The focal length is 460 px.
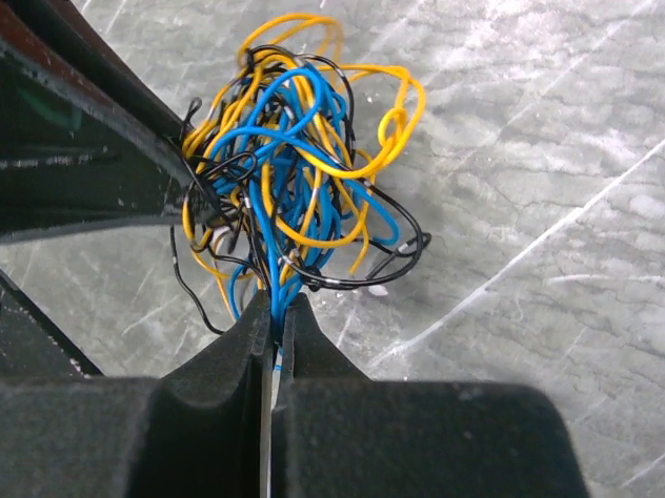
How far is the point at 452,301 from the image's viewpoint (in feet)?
0.60

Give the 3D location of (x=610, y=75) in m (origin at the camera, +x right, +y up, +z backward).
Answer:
(0.095, 0.060, -0.162)

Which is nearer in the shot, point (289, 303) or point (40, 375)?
point (289, 303)

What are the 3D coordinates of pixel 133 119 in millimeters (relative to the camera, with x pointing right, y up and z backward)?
(-57, 37, -126)

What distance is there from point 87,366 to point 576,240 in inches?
10.81

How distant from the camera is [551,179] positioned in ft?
0.56

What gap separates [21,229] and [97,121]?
4.1cm

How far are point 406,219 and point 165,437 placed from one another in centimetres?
16.1

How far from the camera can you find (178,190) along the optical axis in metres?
0.14

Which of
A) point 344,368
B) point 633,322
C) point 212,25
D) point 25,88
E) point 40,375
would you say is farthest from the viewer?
point 40,375

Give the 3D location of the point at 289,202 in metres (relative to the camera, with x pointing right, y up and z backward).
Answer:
(-0.013, 0.014, -0.136)

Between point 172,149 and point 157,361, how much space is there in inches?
6.20

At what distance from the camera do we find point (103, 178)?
132mm

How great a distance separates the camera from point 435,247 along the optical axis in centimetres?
18.6

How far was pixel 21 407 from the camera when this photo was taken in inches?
1.19

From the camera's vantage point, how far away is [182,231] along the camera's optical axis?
0.24 metres

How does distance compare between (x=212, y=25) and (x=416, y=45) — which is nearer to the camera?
(x=416, y=45)

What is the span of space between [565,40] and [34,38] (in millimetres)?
171

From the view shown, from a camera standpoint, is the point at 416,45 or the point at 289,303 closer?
the point at 289,303

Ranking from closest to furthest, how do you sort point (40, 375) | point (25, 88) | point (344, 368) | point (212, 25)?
point (344, 368), point (25, 88), point (212, 25), point (40, 375)

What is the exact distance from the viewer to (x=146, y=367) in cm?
25.3

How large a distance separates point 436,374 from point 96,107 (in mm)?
153

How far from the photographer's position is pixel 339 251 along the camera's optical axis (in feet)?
0.67
